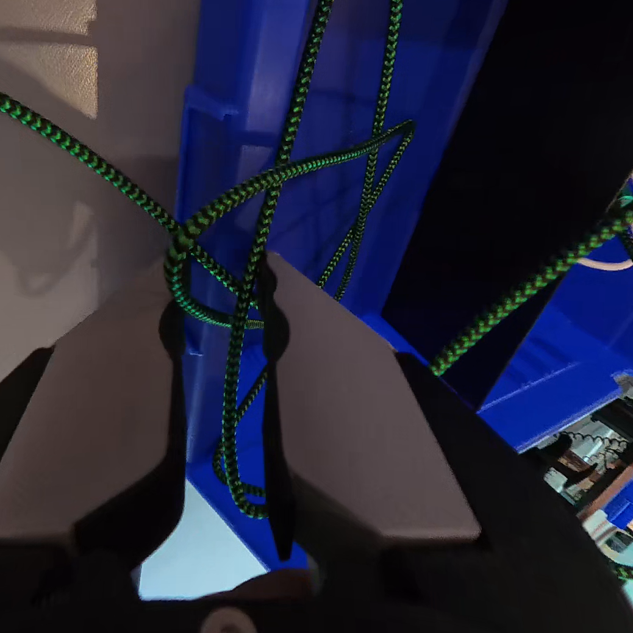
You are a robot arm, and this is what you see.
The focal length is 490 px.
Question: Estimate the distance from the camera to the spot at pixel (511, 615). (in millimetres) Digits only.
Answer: 62

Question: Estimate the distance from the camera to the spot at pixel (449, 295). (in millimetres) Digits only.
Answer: 260

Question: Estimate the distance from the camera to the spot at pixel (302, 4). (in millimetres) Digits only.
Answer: 108

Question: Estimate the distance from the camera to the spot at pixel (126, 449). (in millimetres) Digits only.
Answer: 71

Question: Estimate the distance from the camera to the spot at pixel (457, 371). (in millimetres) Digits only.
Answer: 265

